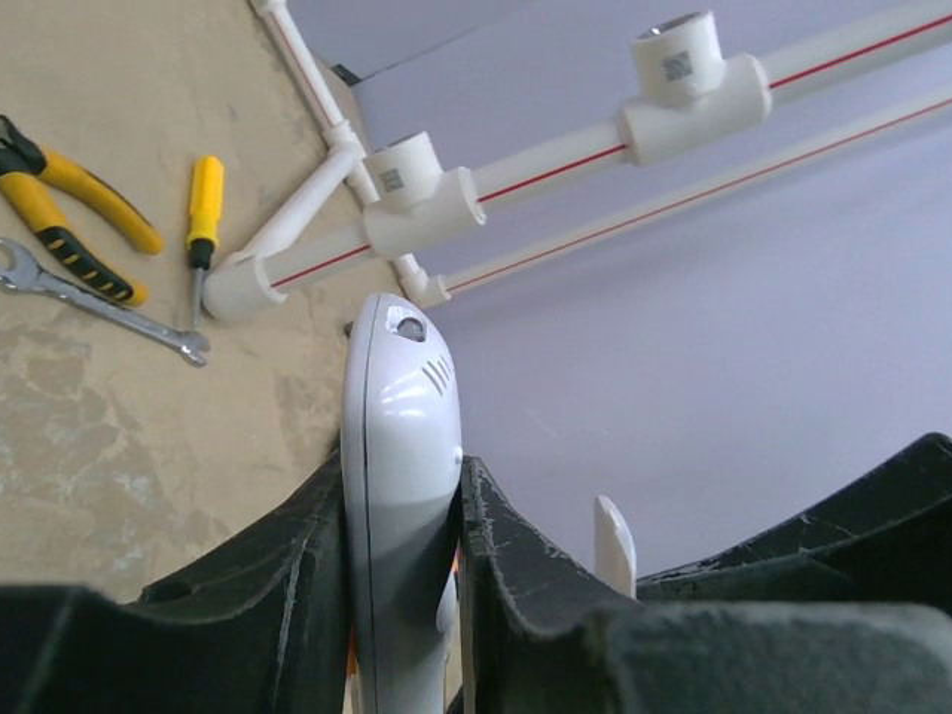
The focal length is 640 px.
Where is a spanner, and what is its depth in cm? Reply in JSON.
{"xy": [20, 278], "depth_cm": 27.9}
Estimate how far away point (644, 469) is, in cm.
79.2
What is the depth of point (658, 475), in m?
0.787
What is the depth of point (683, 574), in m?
0.192
